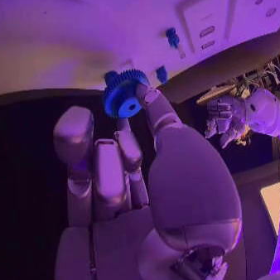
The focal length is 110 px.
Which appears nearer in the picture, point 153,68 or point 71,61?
point 71,61

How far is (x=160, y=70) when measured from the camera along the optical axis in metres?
0.193

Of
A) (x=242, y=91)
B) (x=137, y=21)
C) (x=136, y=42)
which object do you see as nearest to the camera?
(x=137, y=21)

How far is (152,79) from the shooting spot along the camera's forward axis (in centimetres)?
23.4

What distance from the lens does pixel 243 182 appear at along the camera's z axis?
2.023 meters

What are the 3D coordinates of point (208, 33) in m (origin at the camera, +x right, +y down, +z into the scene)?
(0.096, -0.125, 0.112)

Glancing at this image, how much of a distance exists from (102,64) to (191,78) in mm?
271

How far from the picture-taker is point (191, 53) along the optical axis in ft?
0.555

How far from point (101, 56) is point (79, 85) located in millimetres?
58

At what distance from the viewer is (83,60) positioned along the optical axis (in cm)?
11.1

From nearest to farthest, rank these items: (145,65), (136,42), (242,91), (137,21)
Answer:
1. (137,21)
2. (136,42)
3. (145,65)
4. (242,91)

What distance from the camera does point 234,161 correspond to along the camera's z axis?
7.060ft

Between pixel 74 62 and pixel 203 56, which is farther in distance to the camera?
pixel 203 56

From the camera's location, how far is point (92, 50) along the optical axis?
0.341 feet

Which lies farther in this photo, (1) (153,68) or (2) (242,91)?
(2) (242,91)

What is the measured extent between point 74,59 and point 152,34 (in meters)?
0.094

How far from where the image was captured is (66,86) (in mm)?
137

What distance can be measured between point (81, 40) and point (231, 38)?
23.6cm

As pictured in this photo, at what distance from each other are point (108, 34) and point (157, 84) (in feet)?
0.630

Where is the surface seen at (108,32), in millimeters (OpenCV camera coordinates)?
(-33, -87, 92)

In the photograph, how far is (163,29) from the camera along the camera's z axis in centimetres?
10.8

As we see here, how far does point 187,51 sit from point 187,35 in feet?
0.144

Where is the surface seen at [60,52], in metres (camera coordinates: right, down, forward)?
(-0.082, -0.071, 0.085)
